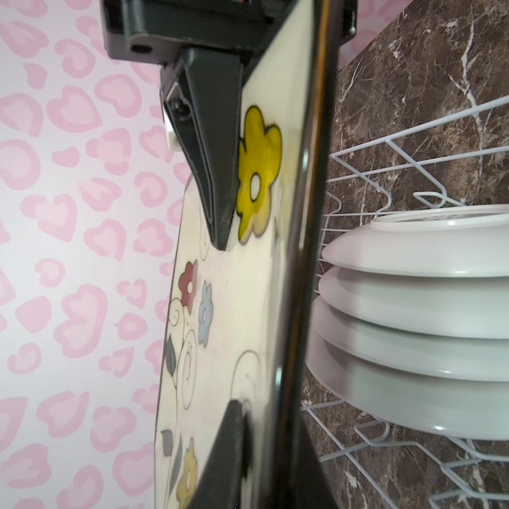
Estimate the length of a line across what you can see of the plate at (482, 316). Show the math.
Real size ≈ 3.0 cm
Opposite edges: (482, 278), (482, 337)
Size in pixels = 337 - 278 = 59 px
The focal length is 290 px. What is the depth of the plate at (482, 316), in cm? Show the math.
Distance from the camera = focal length * real size / size in pixels = 290 * 3.0 / 59 = 14.7 cm
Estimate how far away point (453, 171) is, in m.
0.34
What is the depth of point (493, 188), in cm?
29.8
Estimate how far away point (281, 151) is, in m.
0.08
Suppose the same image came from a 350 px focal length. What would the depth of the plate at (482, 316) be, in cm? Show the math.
Distance from the camera = focal length * real size / size in pixels = 350 * 3.0 / 59 = 17.8 cm
